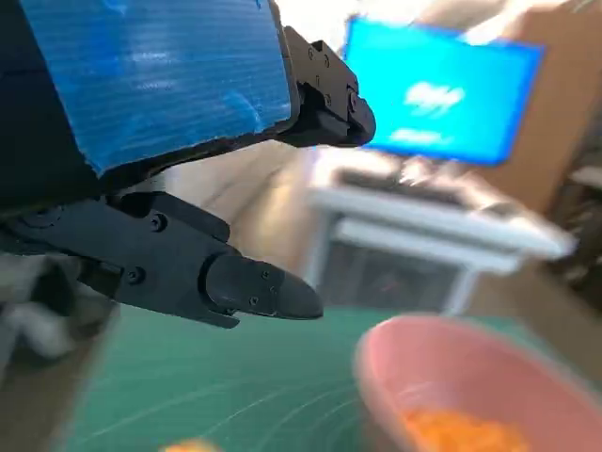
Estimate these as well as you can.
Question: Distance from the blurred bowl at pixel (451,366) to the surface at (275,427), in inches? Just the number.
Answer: 6.7

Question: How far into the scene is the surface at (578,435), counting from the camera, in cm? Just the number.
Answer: 27.7

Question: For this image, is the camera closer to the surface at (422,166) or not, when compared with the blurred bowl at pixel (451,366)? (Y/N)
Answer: N

